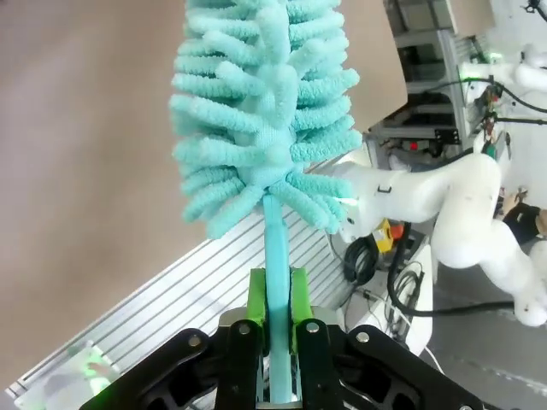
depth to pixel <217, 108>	10 cm.
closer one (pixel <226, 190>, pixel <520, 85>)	Pixel <226, 190>.
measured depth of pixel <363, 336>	10 cm.
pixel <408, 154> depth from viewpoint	226 cm.
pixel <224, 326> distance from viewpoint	11 cm.
